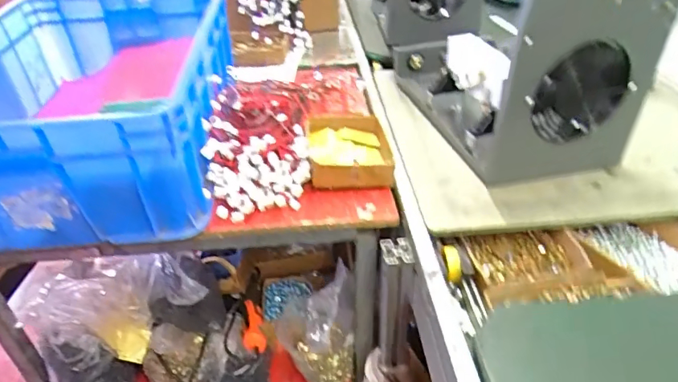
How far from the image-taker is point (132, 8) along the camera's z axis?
105.1 centimetres

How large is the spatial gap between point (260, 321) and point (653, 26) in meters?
0.837

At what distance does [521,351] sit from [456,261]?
0.604ft

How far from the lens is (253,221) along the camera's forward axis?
720mm

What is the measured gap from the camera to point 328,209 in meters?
0.760

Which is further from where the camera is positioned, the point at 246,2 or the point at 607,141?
the point at 246,2

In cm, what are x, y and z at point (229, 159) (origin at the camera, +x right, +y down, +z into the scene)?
(-17.1, -4.8, 76.2)

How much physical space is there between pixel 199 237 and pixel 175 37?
541 millimetres

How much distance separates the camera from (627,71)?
0.694 metres

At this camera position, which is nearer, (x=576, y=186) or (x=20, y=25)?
(x=576, y=186)

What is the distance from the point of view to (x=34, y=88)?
103.3 centimetres

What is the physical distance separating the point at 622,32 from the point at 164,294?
2.764ft

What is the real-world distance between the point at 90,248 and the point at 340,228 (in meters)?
0.364

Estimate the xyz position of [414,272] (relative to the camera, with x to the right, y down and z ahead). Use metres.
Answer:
(0.103, 0.113, 0.668)

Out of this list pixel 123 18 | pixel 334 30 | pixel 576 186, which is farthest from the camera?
pixel 334 30

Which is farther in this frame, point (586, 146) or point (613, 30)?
point (586, 146)

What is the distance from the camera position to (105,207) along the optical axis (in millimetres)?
650

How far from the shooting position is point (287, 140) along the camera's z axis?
0.816 m

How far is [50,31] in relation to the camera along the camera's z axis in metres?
1.061

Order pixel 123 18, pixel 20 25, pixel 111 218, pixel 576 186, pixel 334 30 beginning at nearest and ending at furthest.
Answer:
pixel 111 218 → pixel 576 186 → pixel 20 25 → pixel 123 18 → pixel 334 30

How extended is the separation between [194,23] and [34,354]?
2.355 ft

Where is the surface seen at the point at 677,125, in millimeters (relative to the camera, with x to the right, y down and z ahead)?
(687, -131, 998)

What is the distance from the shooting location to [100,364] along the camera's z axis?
0.875 meters
